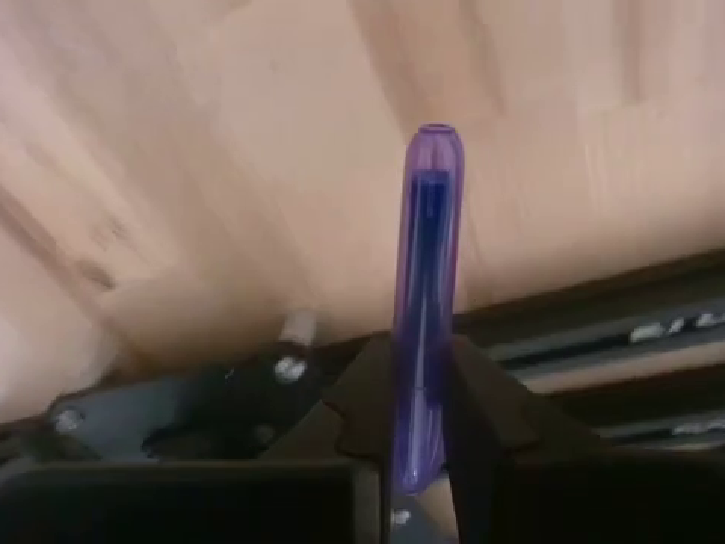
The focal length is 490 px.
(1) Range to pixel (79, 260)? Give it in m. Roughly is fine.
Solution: 0.18 m
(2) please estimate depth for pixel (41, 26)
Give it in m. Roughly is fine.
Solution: 0.13 m
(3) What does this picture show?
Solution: A dark gripper holds a see-through purple tube-shaped object with a dark blue core, with a light wooden surface and dark metal parts behind it.
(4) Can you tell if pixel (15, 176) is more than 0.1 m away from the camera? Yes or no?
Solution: yes
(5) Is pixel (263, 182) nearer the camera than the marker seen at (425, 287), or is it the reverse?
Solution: the marker seen at (425, 287)
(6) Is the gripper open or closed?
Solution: Closed on an object
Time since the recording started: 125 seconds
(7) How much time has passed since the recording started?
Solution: 125 seconds
